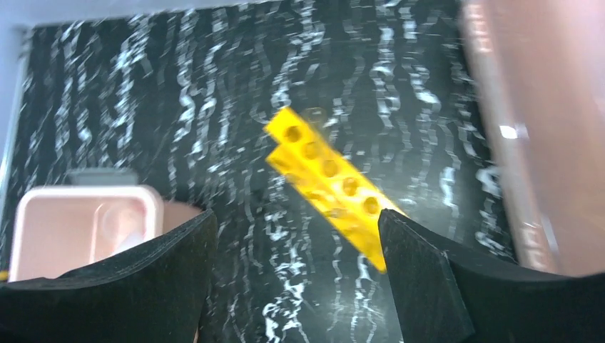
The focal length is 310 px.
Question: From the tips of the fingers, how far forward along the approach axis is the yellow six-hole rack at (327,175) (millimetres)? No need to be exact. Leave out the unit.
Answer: 154

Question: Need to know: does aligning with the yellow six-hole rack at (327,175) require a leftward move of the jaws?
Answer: no

